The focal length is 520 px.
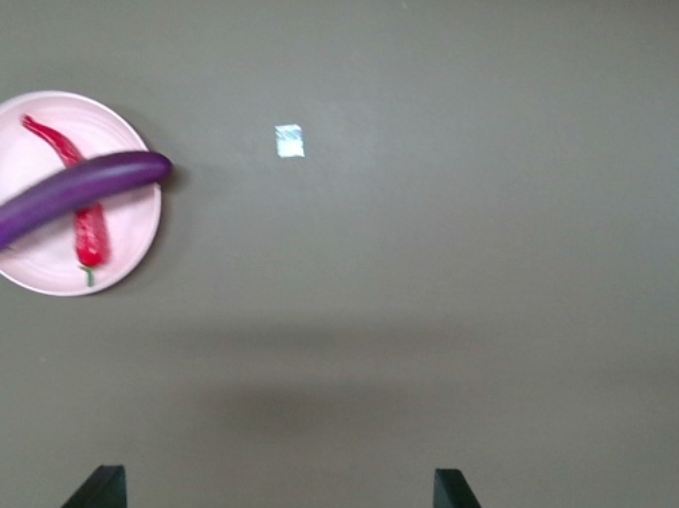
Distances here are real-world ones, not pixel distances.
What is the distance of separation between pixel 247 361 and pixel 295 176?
7.88 inches

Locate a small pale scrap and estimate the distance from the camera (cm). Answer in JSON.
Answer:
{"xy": [289, 140], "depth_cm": 52.9}

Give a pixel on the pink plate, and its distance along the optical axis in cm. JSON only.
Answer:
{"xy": [2, 142], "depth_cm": 50.5}

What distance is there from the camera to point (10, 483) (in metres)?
0.541

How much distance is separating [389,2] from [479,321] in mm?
333

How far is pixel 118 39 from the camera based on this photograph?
1.697 feet

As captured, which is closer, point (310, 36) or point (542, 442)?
point (310, 36)

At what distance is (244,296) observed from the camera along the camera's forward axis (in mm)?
539

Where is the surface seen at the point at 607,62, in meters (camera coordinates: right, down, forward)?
(0.265, -0.190, 0.536)

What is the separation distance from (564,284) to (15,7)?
621 mm

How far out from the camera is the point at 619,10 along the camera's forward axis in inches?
20.99

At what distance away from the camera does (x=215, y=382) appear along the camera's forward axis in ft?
1.783

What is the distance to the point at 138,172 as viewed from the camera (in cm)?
48.1

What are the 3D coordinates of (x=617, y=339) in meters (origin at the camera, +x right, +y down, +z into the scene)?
(0.293, 0.091, 0.554)

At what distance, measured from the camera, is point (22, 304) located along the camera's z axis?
0.530m

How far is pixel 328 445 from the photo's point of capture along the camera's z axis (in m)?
0.552

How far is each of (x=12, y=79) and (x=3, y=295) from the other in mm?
222
